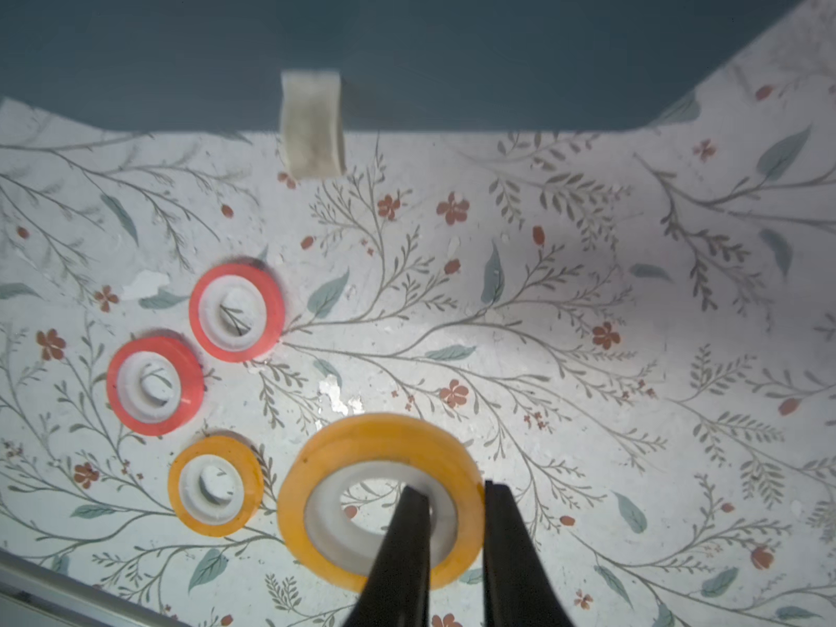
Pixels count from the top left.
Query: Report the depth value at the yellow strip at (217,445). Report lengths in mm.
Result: 207 millimetres.
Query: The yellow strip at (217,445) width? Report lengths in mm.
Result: 56 millimetres.
